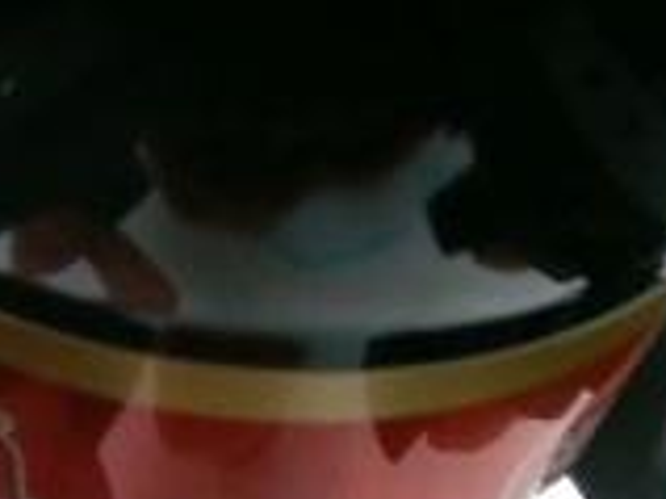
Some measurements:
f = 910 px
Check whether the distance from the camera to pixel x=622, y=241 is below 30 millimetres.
no

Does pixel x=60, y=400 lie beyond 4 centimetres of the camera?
yes

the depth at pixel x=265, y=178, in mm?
48

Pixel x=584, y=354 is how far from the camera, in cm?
6.7

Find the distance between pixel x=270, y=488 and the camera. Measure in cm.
6.4

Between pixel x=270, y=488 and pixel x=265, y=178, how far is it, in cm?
2.6

